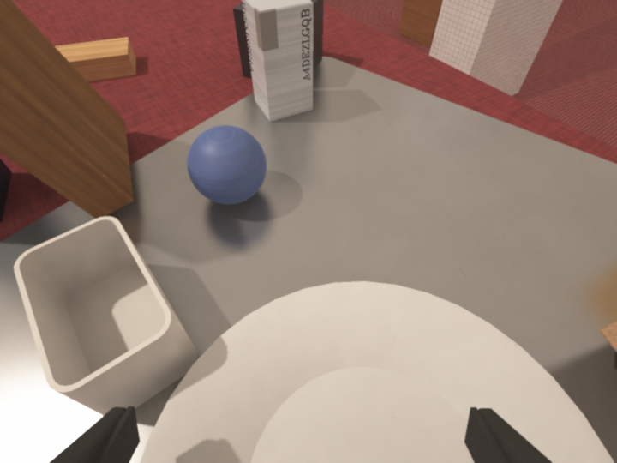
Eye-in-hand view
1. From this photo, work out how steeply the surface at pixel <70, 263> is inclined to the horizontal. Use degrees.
90
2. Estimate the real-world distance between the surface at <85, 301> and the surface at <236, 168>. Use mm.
95
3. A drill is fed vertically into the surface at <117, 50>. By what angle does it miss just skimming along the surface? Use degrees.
90
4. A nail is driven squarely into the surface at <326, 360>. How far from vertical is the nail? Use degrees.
27
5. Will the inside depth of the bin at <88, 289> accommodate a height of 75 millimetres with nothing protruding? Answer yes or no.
no
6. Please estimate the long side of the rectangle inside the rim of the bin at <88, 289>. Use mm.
64
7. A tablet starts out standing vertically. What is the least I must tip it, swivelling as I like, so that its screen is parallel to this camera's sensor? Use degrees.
51
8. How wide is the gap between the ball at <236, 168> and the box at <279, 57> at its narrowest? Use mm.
52
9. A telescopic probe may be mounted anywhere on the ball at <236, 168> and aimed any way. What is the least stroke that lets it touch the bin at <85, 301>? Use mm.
43
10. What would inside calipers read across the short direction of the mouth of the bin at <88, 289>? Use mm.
37
